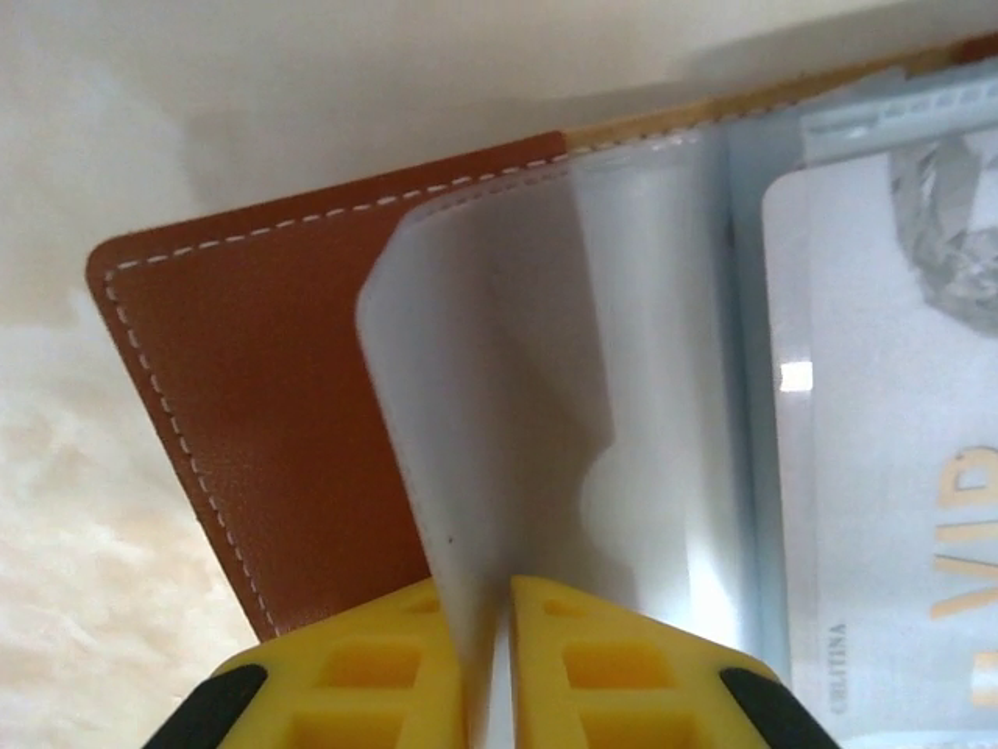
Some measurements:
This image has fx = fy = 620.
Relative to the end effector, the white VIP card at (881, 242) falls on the right.
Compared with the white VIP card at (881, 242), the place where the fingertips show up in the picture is lower.
